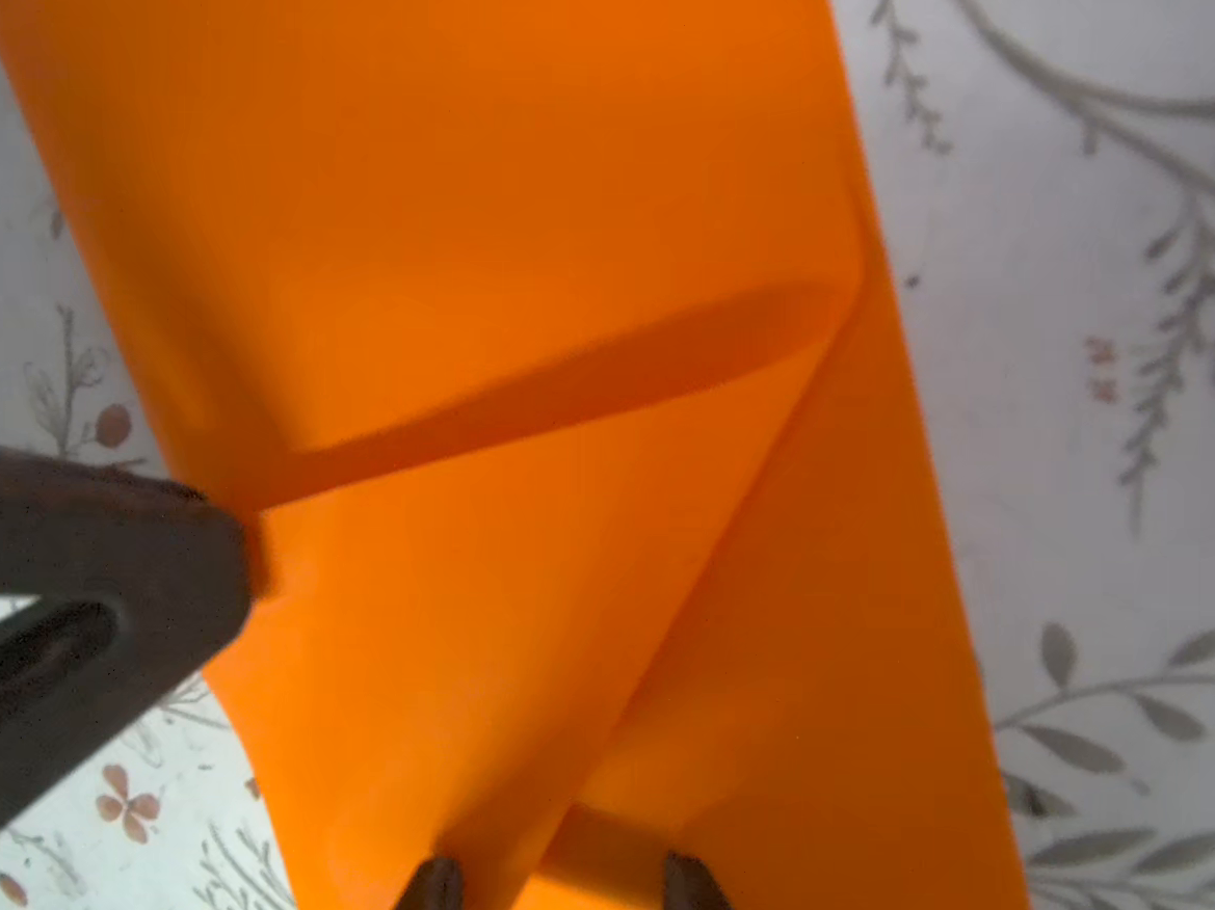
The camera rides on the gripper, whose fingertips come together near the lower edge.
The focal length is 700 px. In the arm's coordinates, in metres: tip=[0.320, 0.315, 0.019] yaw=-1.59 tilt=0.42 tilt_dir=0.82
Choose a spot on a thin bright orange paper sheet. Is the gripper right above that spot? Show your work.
Thin bright orange paper sheet: at (454, 153)
Spot straight below the gripper: (566, 877)
Error right in the picture ~ -0.013 m
Error up in the picture ~ 0.090 m
Picture right, in the arm's axes = (cos(yaw), sin(yaw)) = (cos(-1.59), sin(-1.59)) = (-0.019, -1.000)
Picture up, in the arm's axes = (-sin(yaw), cos(yaw)) = (1.000, -0.019)
Move = error right * picture right + error up * picture up = -0.013 * (-0.019, -1.000) + 0.090 * (1.000, -0.019) = (0.090, 0.011) m
New position = tip + move = (0.320, 0.315) + (0.090, 0.011) = (0.410, 0.326) m
Length of the move = sqrt(0.090**2 + 0.011**2) = 0.091 m
Lined up (within 0.02 m)? 0.091 >= 0.02, so no
